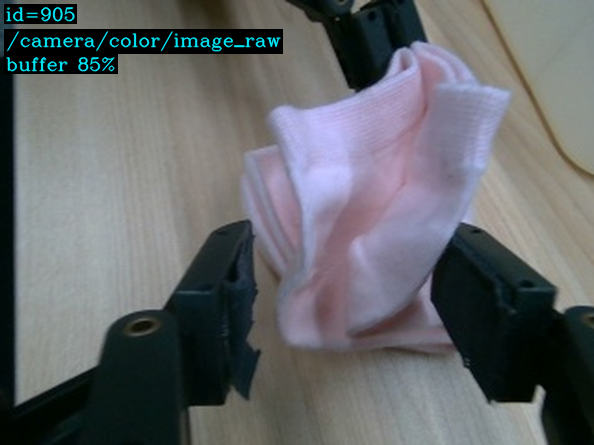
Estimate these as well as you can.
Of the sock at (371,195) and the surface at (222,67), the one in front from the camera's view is the sock at (371,195).
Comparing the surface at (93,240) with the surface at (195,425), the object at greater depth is the surface at (93,240).
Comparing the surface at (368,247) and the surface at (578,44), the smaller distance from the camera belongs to the surface at (368,247).
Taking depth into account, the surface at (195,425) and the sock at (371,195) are 3.5 in apart.
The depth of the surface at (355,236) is 3.8 in.
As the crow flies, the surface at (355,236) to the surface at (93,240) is 3.9 in.
